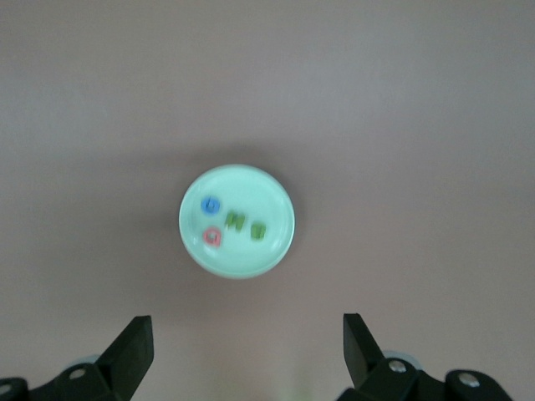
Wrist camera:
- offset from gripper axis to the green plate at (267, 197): right: 12 mm and up: 20 mm
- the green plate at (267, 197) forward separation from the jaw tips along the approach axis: 407 mm
